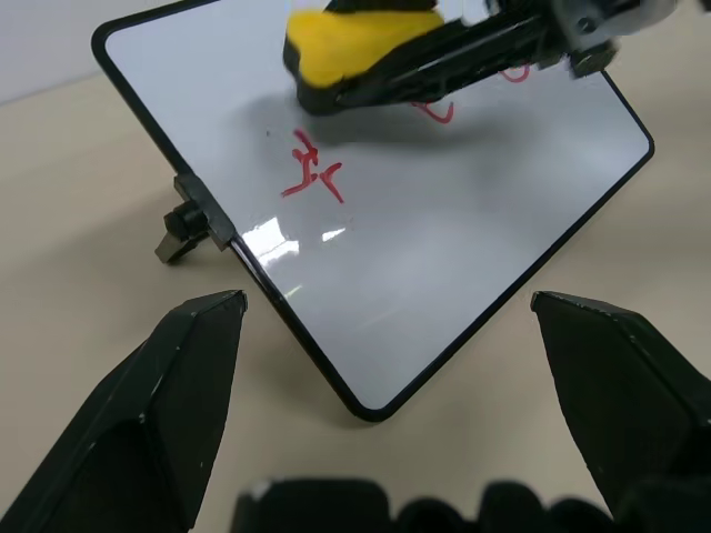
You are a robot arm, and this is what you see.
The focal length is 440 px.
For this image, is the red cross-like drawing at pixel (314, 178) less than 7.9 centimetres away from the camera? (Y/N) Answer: N
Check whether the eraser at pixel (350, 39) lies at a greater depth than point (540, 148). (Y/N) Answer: N
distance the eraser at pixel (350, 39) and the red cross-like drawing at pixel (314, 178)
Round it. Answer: 6 centimetres
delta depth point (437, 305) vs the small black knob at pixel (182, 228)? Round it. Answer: 4 centimetres
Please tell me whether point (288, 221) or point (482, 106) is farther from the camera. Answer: point (482, 106)
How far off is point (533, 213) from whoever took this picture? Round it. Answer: 24 centimetres
